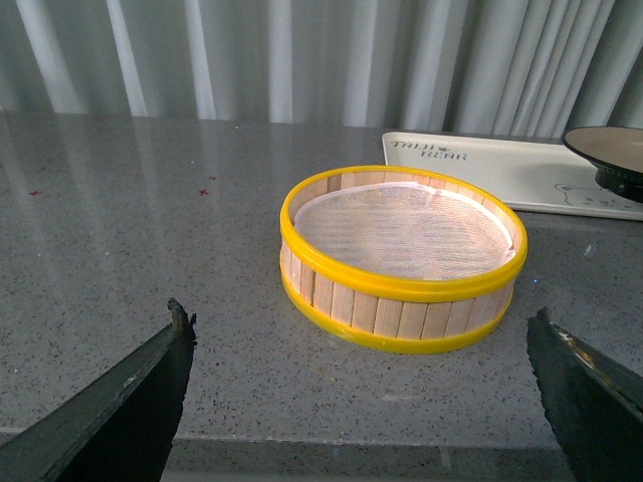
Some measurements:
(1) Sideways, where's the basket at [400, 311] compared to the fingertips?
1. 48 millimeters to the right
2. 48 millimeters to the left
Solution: 1
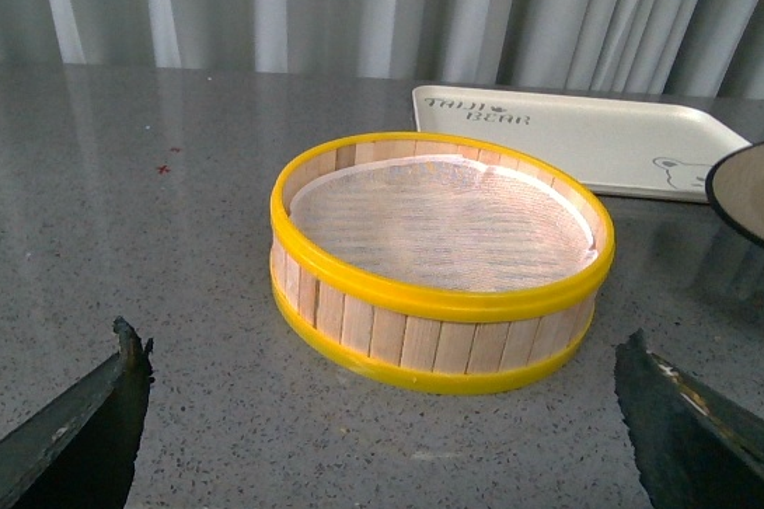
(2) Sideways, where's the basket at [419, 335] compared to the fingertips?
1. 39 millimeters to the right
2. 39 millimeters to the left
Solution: 1
